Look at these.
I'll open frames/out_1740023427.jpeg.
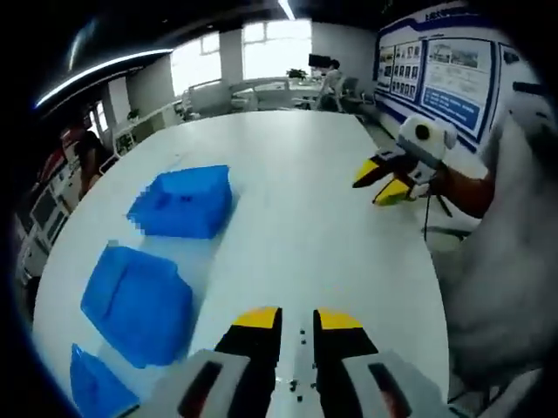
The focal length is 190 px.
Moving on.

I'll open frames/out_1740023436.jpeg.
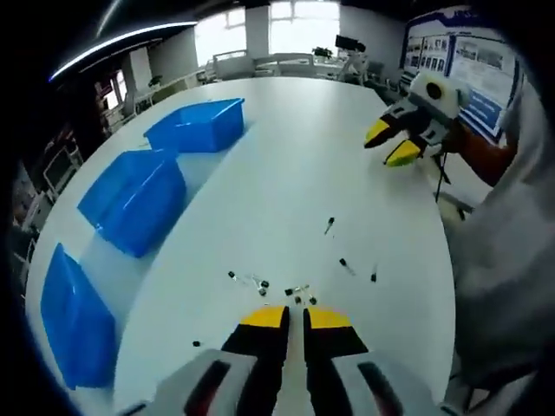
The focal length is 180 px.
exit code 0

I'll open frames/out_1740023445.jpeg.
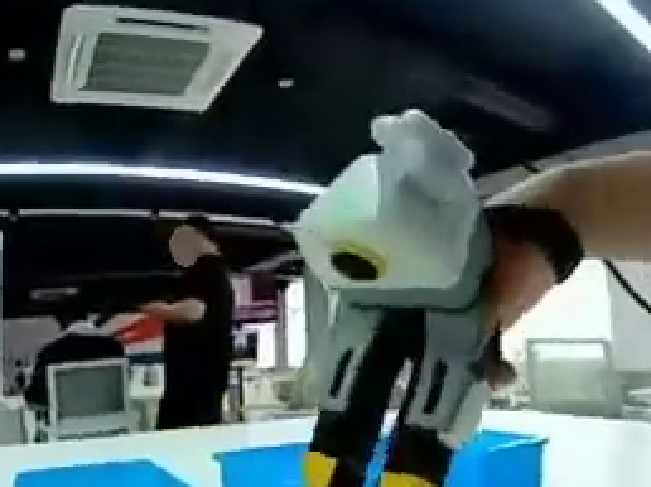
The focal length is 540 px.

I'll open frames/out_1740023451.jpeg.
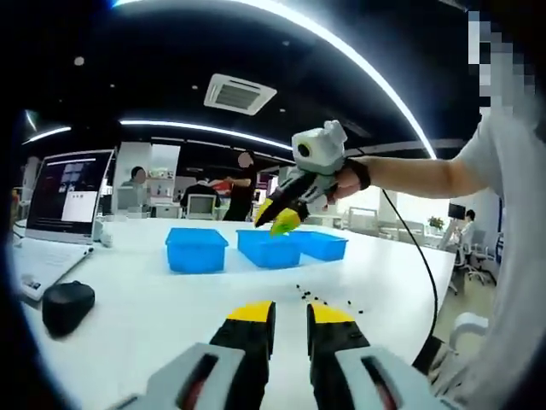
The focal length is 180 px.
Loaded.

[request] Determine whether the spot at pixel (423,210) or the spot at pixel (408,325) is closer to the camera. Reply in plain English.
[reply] The spot at pixel (408,325) is closer.
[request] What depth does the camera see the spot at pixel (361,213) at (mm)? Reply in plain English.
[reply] 2391 mm from the camera.
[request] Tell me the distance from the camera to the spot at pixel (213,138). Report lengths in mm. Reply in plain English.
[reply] Roughly 4168 mm.
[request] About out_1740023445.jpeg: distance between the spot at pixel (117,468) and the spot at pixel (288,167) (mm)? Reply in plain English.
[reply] Roughly 4098 mm.
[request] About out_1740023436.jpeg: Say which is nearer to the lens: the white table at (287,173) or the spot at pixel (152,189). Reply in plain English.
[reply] Should be the spot at pixel (152,189).
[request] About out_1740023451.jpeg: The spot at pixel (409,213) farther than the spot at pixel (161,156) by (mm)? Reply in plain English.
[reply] My estimate is 691 mm.
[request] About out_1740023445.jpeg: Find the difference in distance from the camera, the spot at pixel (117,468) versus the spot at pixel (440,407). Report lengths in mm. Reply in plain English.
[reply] Around 178 mm, I think.
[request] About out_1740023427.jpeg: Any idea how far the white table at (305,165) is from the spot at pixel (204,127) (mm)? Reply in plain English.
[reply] That's roughly 569 mm.
